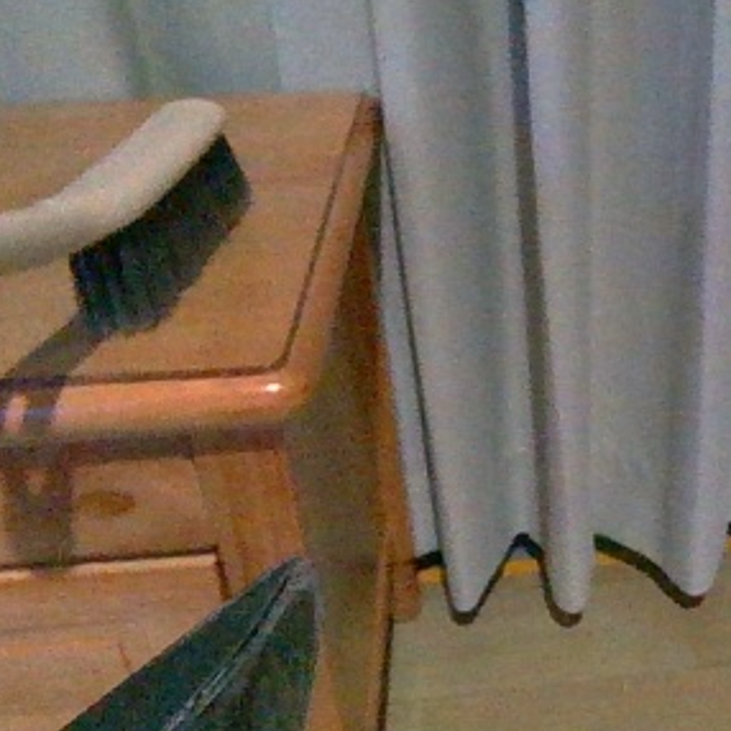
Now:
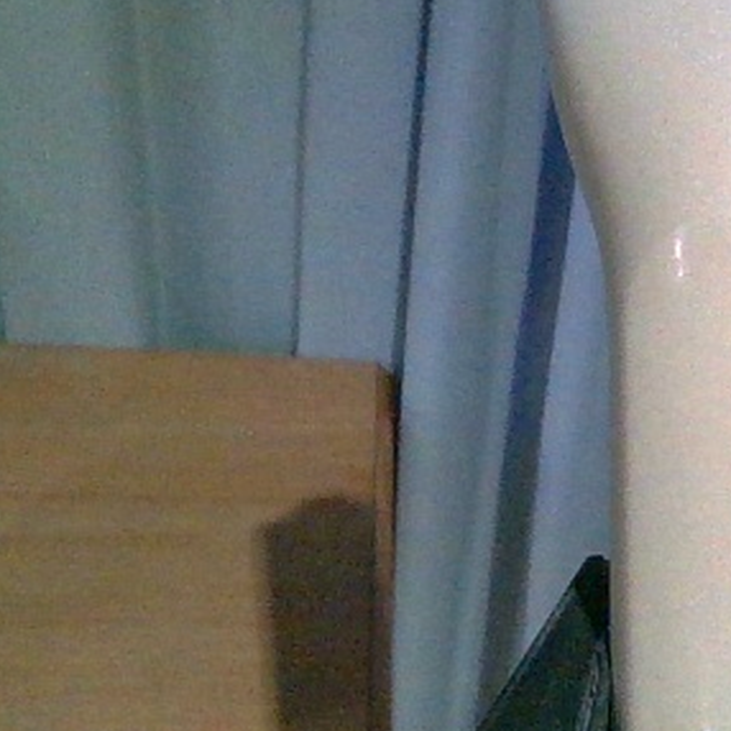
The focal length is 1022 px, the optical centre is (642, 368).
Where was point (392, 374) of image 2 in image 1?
[375, 93]
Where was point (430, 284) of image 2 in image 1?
out of view
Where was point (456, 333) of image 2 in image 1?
[432, 35]
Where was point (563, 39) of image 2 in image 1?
out of view
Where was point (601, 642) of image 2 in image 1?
on the gripper
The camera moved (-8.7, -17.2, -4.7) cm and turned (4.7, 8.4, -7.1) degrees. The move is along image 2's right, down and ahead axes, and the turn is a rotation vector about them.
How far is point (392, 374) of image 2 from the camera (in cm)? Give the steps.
In image 1: (375, 93)
Lens distortion: small
With the camera's turn undone = (375, 93) rotated by (-4.7, -8.4, 7.1) degrees = (248, 129)
Parallax in y = 129 - 374 = -245 px
Pixels from centre = 129 - 368 = -239 px
Depth = (focal length × move down - pixels from centre × move ahead) / parallax = (1022 × (-17.2) - (-239) × (-4.7)) / (-245) = (-17578.4 - 1123.3) / (-245) = -18701.7 / (-245) = 76.3 cm
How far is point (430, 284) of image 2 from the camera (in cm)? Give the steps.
In image 1: out of view, so can't triangulate
Depth ≈ 72.2 cm
